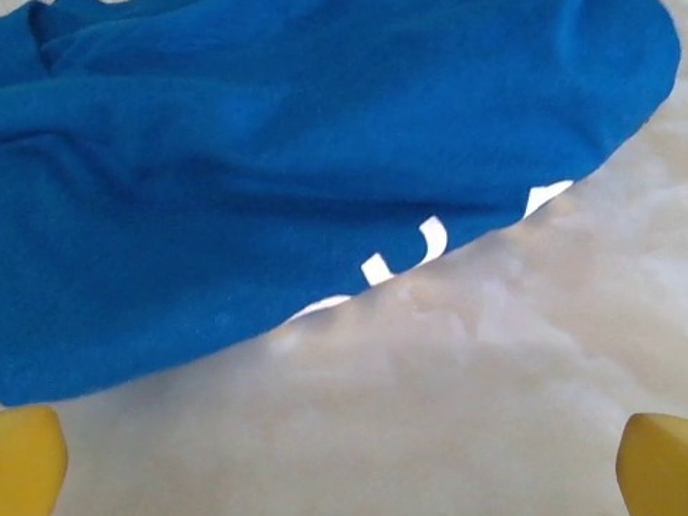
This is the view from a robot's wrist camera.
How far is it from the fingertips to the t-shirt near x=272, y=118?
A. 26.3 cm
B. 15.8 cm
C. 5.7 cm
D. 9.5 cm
D.
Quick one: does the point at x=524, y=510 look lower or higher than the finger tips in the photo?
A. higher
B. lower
B.
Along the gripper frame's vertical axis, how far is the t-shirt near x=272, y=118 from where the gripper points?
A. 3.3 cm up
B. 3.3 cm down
A.
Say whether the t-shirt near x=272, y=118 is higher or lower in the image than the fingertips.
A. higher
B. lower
A.
